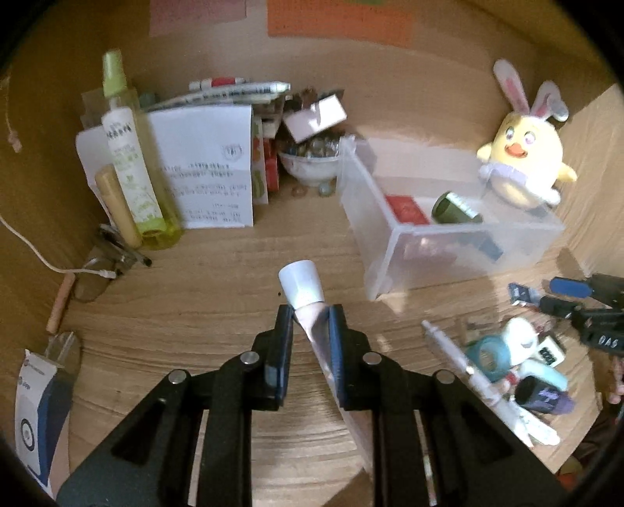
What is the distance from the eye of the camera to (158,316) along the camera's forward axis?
0.174m

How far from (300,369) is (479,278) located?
7.96 inches

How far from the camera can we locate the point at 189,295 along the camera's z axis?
193mm

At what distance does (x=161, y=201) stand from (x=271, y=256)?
0.429 feet

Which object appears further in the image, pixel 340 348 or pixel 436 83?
pixel 436 83

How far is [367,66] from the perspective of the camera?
26.9cm

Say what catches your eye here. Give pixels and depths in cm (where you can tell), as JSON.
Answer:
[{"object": "wooden desk", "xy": [218, 280], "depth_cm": 20.6}, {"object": "pink tube", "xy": [312, 307], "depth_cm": 12.0}, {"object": "dark green bottle", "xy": [454, 206], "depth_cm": 23.8}, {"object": "red box", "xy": [405, 208], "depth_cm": 27.3}, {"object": "clear plastic bin", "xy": [460, 249]}]

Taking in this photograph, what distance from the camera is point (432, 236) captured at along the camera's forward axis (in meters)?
0.146

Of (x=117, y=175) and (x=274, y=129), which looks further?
(x=274, y=129)

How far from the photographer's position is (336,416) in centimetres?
12.8

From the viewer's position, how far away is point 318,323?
113 mm

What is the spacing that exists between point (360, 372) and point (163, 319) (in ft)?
0.582

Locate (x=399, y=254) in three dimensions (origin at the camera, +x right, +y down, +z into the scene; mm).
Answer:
(60, 1, 156)

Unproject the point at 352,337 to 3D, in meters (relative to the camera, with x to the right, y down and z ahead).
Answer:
(0.016, 0.033, 0.090)

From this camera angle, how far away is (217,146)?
0.195 meters

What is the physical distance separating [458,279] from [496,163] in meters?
0.241

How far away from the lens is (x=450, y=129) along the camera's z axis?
1.121ft

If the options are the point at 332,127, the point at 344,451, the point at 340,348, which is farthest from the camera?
the point at 332,127
